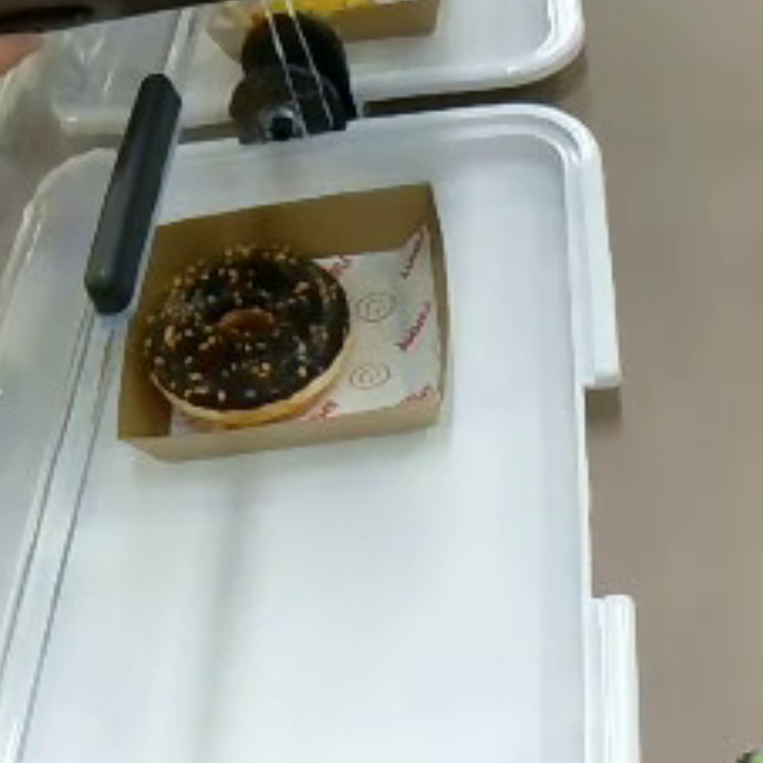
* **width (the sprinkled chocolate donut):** 9.2 centimetres
